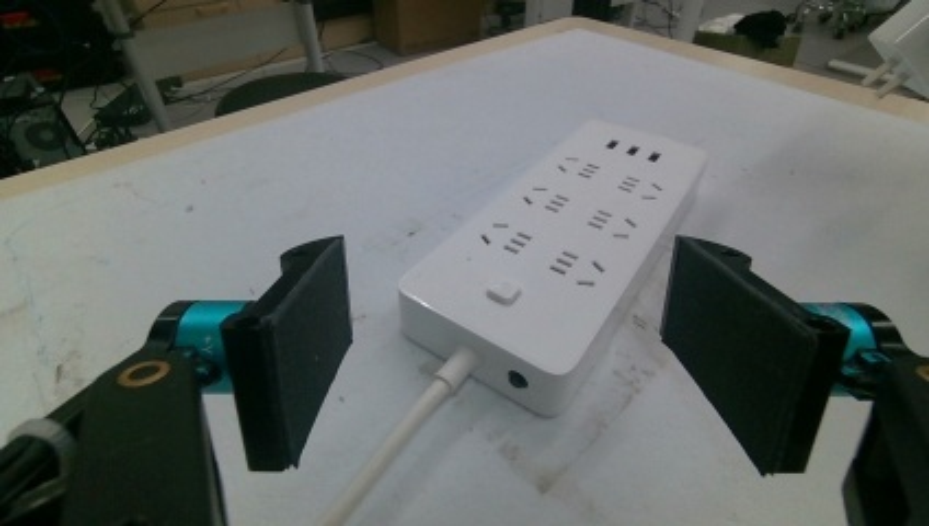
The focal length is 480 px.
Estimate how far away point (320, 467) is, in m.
0.176
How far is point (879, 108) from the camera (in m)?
0.465
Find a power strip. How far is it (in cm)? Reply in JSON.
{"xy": [520, 292], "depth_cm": 20.5}
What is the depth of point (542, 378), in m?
0.177
